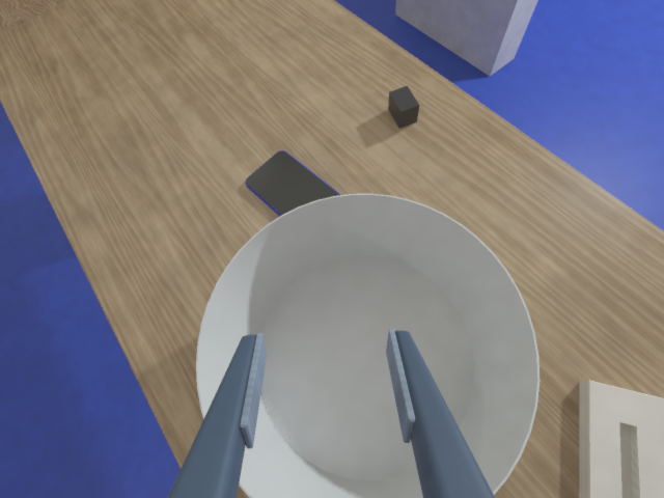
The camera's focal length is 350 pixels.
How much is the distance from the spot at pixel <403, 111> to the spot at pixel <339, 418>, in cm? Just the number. 36.2
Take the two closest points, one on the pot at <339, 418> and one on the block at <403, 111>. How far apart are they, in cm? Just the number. 18.1
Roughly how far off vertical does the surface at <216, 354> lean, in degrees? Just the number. 4
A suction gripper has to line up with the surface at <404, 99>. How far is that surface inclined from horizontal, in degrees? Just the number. 0
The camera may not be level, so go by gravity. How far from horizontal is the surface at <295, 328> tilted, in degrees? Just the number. 0
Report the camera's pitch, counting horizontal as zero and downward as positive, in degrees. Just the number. 66
